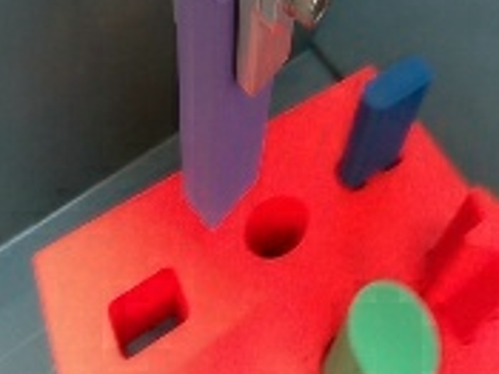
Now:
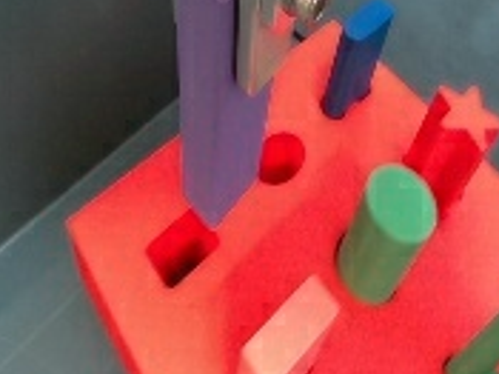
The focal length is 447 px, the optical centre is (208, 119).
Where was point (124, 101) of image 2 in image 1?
[127, 123]
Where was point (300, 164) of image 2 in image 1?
[301, 234]
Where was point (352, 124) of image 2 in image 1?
[371, 197]
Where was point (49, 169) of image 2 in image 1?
[40, 186]
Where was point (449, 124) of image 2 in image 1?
[478, 240]
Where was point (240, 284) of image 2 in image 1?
[204, 371]
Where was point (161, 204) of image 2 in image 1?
[134, 256]
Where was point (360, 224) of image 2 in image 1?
[343, 347]
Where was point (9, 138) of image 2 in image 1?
out of view
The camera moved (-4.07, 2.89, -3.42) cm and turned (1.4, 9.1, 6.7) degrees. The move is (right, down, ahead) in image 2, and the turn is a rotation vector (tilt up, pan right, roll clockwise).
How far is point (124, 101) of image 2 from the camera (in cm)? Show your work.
Match in image 1: (127, 123)
Lens distortion: small
Without the rotation = (127, 123) rotated by (-1.4, -9.1, -6.7) degrees = (53, 148)
Parallax in x = 53 - 124 = -71 px
Pixels from centre = 53 - 208 = -155 px
Depth = (focal length * move right - pixels from centre * move ahead) / parallax = (447 * (-4.07) - (-155) * (-3.42)) / (-71) = (-1819.29 - 530.1) / (-71) = -2349.39 / (-71) = 33.1 cm
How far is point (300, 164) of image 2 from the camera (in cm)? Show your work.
Match in image 1: (301, 234)
Lens distortion: small, but non-square pixels can throw off triangulation
Depth: about 29.0 cm
